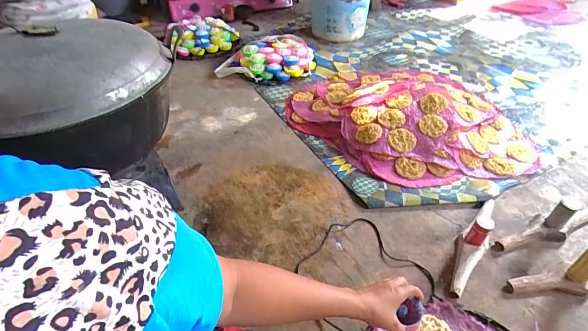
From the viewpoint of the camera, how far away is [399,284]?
0.538 m

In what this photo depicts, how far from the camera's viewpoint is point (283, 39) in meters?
1.386

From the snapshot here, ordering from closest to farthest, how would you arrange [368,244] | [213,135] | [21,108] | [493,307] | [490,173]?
[21,108] → [493,307] → [368,244] → [490,173] → [213,135]

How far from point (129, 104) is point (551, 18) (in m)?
2.074

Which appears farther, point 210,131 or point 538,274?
point 210,131

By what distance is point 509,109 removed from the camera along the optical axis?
3.692ft

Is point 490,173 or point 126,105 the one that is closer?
point 126,105

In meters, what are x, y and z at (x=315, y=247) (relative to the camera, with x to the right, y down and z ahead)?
(0.049, 0.184, 0.738)

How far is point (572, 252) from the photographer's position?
2.351ft

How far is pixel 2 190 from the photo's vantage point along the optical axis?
15.5cm

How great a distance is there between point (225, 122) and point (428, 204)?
0.689m

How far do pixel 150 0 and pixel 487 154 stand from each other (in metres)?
2.024

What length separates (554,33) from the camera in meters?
1.574

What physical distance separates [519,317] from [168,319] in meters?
0.664

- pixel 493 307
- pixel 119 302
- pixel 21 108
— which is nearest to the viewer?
pixel 119 302

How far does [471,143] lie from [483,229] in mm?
327

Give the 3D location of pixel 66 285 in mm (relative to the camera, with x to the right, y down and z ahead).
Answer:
(-112, 59, 160)

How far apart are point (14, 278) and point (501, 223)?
0.892m

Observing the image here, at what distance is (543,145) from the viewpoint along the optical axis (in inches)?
38.42

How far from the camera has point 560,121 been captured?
1.068m

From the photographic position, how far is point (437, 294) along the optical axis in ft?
2.088

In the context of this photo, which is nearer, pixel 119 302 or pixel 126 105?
pixel 119 302

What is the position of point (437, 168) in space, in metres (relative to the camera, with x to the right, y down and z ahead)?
(0.388, 0.007, 0.882)
